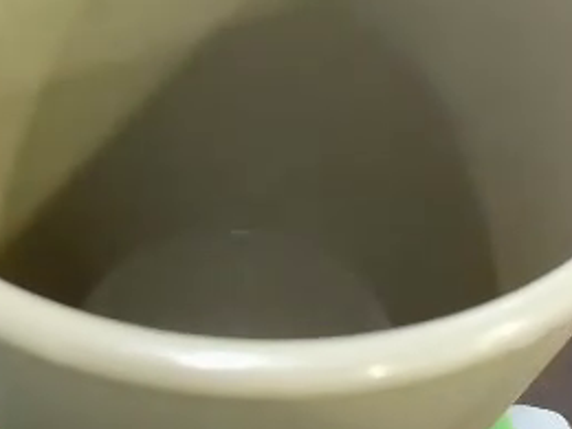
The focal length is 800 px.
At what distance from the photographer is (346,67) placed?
0.419 ft

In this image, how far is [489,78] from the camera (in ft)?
0.365

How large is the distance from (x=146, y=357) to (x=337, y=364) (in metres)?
0.014

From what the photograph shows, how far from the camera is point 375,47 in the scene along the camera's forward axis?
0.123m

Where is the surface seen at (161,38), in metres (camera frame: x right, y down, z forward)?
(-0.020, -0.028, 0.124)

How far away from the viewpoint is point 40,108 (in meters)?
0.119

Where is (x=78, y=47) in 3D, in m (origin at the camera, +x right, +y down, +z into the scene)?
(-0.032, -0.025, 0.117)

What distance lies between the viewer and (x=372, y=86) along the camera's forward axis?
0.128 meters

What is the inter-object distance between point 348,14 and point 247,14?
1.6 cm

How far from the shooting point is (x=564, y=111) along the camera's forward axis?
98 millimetres

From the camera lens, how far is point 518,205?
0.363 feet

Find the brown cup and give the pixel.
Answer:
(247,159)

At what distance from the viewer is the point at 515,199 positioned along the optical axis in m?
0.111

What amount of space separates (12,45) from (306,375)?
0.074 m
